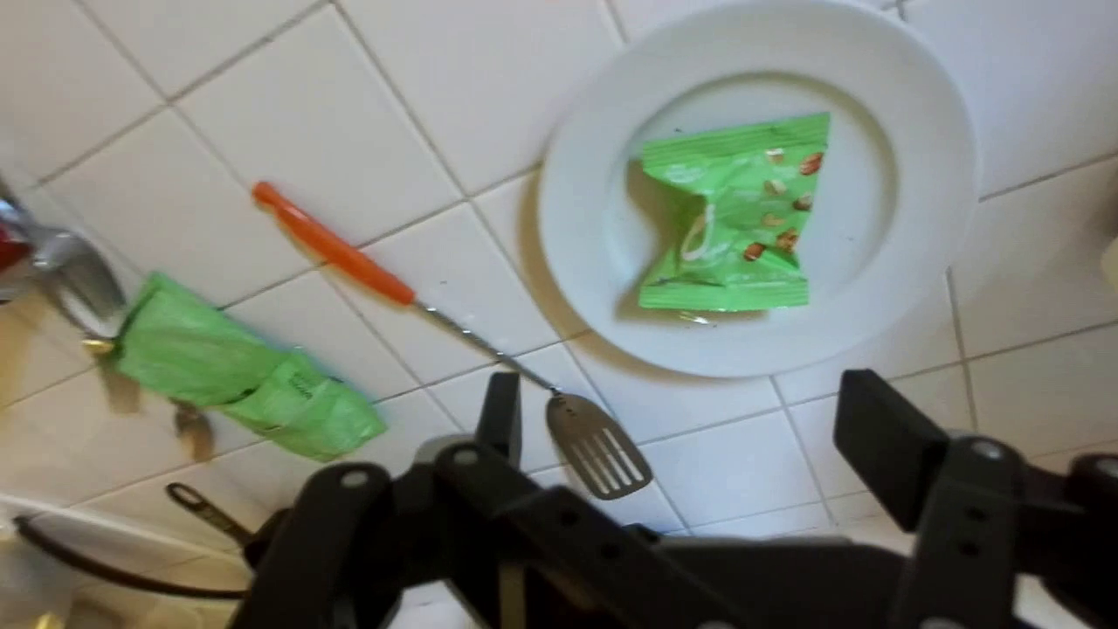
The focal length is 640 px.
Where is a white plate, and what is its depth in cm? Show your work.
Location: (766, 59)
Edge pixels: (554, 275), (961, 100)
Apparent span = sqrt((961 - 554)**2 + (275 - 100)**2) = 443 px
Physical span ~ 20.4 cm
Distance = focal length * physical span / apparent span = 640 * 20.4 / 443 = 29.5 cm
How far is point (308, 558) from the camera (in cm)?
9.1
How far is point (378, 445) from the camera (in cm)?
50.0
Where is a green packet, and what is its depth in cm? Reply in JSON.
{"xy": [739, 173], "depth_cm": 29.7}
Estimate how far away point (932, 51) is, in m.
0.263
